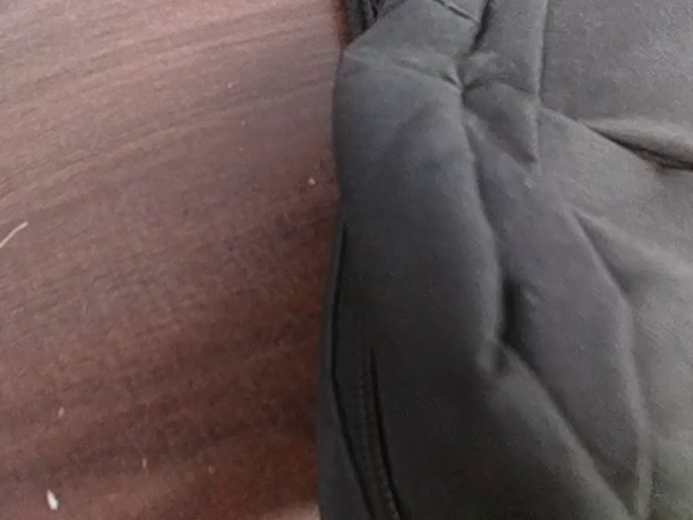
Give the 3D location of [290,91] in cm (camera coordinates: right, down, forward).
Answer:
(-2.0, -5.7, 16.9)

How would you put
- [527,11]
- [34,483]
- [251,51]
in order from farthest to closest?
1. [251,51]
2. [527,11]
3. [34,483]

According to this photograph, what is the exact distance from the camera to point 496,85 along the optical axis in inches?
5.34

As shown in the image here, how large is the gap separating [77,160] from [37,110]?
2.6cm

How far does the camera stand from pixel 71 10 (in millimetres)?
157

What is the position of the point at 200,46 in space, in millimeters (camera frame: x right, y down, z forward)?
(-51, -74, 166)

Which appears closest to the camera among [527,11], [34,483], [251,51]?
[34,483]

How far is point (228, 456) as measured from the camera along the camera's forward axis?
129 millimetres

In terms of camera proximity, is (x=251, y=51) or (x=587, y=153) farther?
(x=251, y=51)

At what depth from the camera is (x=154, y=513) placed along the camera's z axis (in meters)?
0.118

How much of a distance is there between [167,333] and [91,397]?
27mm

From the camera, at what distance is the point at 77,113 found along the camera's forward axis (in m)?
0.147

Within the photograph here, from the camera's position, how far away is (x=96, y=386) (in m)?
0.125

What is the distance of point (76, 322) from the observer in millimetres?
129

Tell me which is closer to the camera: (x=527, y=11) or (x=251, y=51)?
(x=527, y=11)

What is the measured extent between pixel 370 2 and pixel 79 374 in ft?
0.542

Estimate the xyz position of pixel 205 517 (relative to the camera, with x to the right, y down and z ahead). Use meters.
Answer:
(-0.039, 0.067, 0.122)

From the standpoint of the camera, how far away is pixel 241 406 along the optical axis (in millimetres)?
134

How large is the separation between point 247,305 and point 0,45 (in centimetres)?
13.0

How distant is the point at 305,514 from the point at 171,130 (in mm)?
120

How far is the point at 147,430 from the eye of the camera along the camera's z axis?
12.5 cm

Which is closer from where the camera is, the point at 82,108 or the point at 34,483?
the point at 34,483

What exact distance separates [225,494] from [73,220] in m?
0.088
